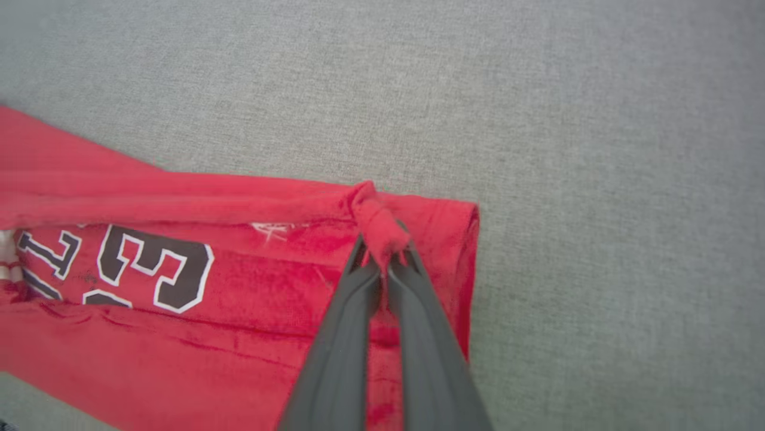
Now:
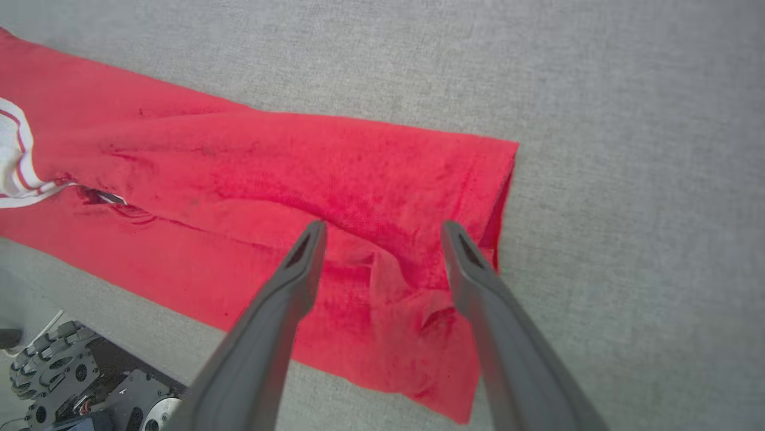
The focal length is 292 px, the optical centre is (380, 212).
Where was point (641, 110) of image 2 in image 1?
[602, 189]
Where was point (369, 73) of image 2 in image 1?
[325, 154]
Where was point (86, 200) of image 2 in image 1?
[14, 295]
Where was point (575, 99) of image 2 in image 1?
[535, 179]
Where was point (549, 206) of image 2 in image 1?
[518, 295]
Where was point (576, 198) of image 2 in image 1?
[544, 286]
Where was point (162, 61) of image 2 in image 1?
[107, 138]
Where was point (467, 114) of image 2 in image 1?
[427, 197]
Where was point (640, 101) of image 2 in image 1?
[600, 179]
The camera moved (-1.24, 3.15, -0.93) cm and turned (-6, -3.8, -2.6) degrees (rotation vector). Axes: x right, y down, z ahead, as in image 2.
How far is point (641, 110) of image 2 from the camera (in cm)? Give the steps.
Match in image 1: (602, 189)
Lens distortion: too large to triangulate
Depth by eye ≈ 14.7 cm
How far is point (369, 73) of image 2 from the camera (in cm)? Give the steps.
Match in image 1: (325, 154)
Lens distortion: small
Without the rotation = (325, 154) rotated by (6, 3.8, 2.6) degrees = (347, 120)
Disparity in y = 120 - 73 = 47 px
Pixels from centre = 120 - 212 = -92 px
Depth = (focal length * move down - pixels from centre * move ahead) / disparity = (292 * 3.15 - (-92) * (-0.93)) / 47 = (919.8 - 85.56) / 47 = 834.24 / 47 = 17.7 cm
